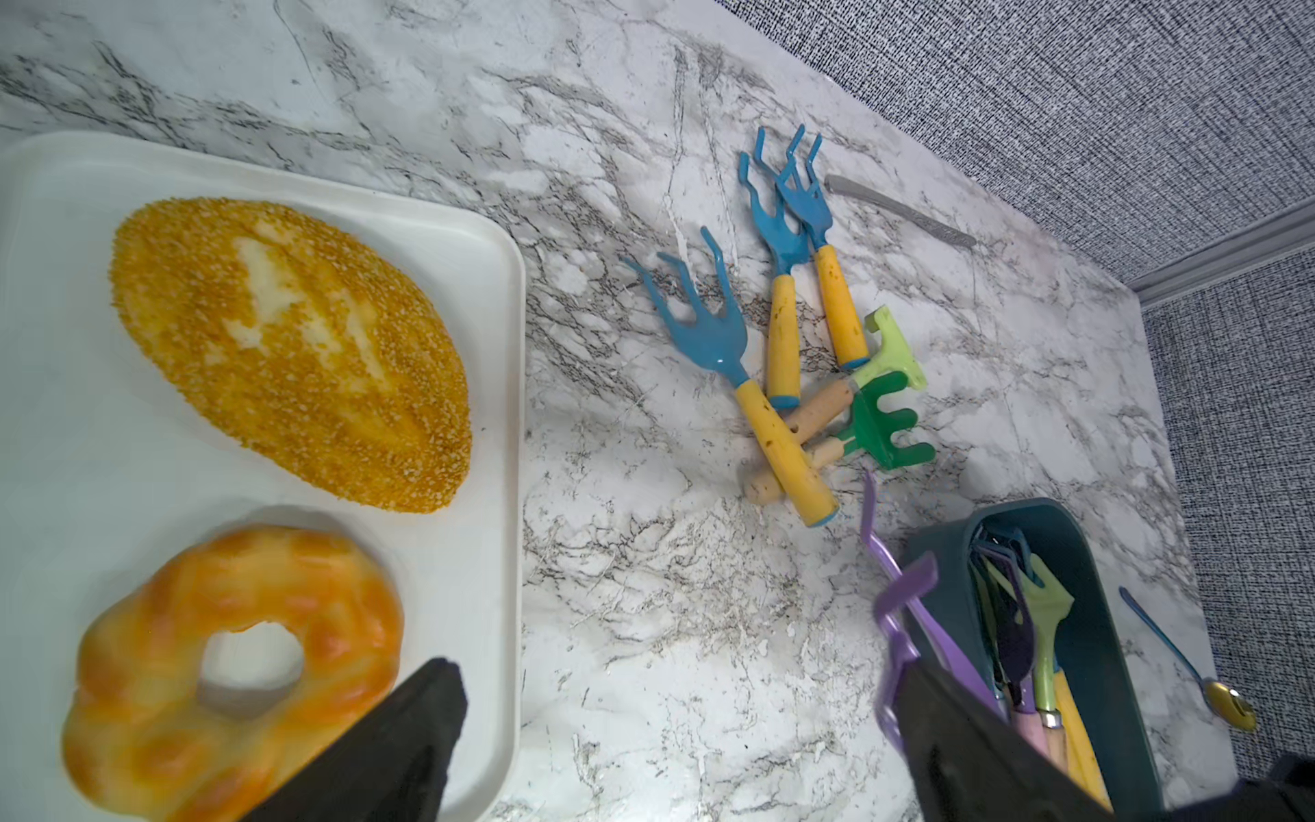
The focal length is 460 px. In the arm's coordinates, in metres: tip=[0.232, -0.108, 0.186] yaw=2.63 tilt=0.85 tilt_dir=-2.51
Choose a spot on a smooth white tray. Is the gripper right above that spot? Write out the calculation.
Smooth white tray: at (125, 481)
Spot straight below the gripper: (529, 606)
Gap right in the image ≈ -0.171 m
Gap up in the image ≈ 0.053 m
Image right, in the arm's axes = (cos(yaw), sin(yaw)) = (cos(2.63), sin(2.63)) = (-0.872, 0.490)
Image up, in the arm's axes = (-sin(yaw), cos(yaw)) = (-0.490, -0.872)
Move = gap right · image right + gap up · image up = -0.171 · (-0.872, 0.490) + 0.053 · (-0.490, -0.872) = (0.123, -0.130) m
Target = tip + move = (0.232, -0.108) + (0.123, -0.130) = (0.355, -0.238) m
Distance to move = √(0.123² + (-0.130)²) = 0.179 m
Lined up (within 0.02 m)? 0.179 ≥ 0.02, so no
